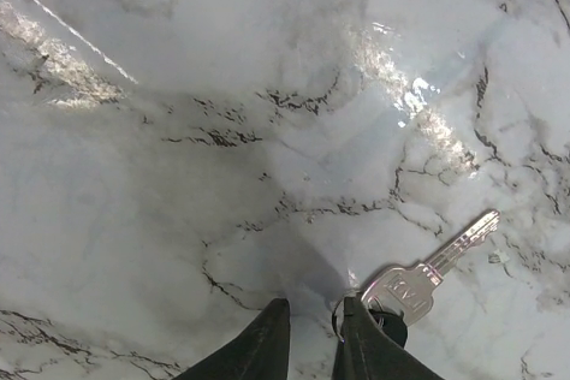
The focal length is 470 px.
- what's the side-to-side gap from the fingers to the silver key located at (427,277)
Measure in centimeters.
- For the silver key located at (427,277): 3.7cm right.
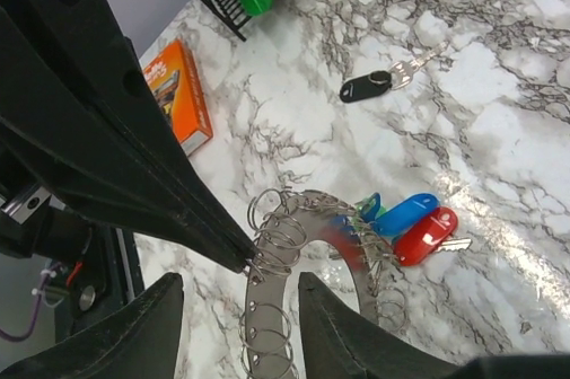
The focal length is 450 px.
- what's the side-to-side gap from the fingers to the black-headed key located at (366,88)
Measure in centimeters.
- For the black-headed key located at (366,88): 10.1cm right.
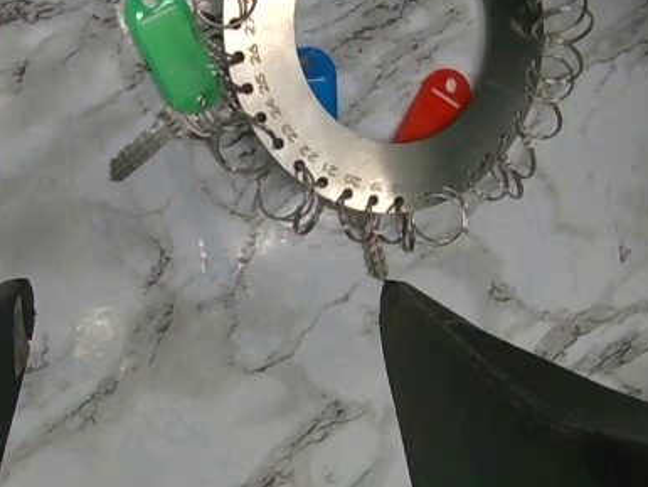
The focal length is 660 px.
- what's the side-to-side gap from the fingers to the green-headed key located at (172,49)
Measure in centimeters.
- For the green-headed key located at (172,49): 1.4cm left.
